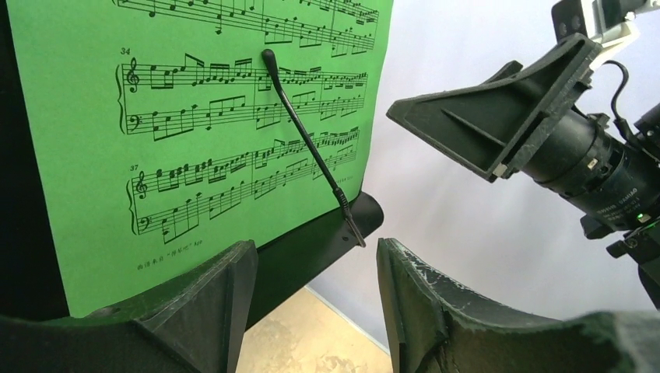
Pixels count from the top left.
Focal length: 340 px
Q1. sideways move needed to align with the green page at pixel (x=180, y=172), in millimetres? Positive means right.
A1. -54

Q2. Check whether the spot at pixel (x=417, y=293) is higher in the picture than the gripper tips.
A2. no

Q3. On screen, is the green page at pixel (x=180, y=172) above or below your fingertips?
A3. above

